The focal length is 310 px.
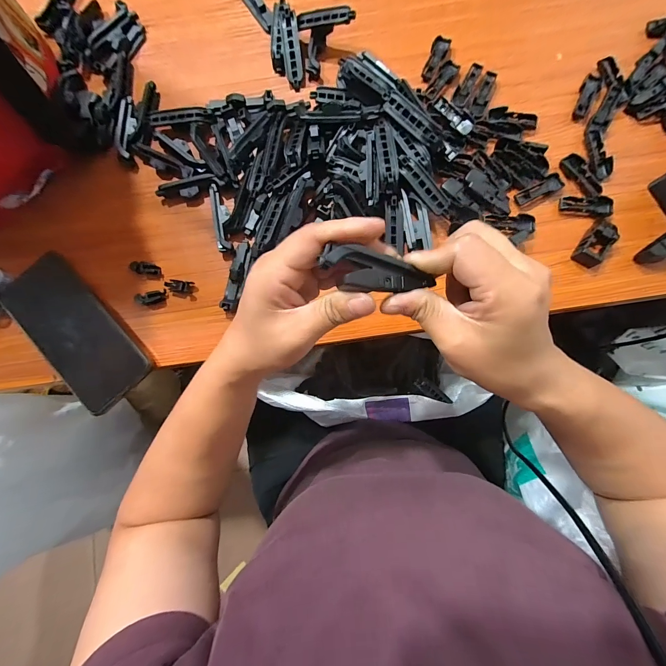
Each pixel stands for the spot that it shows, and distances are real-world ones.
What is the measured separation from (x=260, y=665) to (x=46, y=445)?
0.624 meters

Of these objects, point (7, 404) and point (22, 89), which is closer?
point (22, 89)

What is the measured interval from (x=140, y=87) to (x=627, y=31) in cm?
53.8

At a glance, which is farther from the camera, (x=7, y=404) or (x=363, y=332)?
(x=7, y=404)

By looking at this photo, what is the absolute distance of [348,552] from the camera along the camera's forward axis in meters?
0.196

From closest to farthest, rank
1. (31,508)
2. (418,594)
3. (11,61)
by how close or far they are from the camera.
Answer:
(418,594), (11,61), (31,508)

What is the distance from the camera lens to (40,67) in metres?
0.321

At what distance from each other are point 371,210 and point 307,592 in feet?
1.004

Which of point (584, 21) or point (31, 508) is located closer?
point (584, 21)

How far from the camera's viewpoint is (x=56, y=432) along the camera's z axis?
57.5 cm

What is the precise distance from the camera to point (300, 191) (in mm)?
304

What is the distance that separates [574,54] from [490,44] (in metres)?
0.088

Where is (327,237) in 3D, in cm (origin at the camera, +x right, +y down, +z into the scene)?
(-0.3, -5.2, 16.9)

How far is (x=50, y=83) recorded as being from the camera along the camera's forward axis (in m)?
0.329

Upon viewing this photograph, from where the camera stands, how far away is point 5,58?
0.240 metres

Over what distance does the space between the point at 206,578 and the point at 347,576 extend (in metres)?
0.120

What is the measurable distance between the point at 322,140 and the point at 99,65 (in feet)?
0.886

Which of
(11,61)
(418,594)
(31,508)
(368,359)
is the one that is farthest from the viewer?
(31,508)

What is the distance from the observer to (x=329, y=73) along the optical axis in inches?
13.78

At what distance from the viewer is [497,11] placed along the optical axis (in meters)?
0.353

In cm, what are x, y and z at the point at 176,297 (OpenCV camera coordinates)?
(-16.4, -3.7, 32.9)

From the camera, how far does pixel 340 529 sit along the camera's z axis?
0.209 meters

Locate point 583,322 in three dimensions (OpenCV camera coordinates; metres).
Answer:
(0.492, -0.021, 0.615)
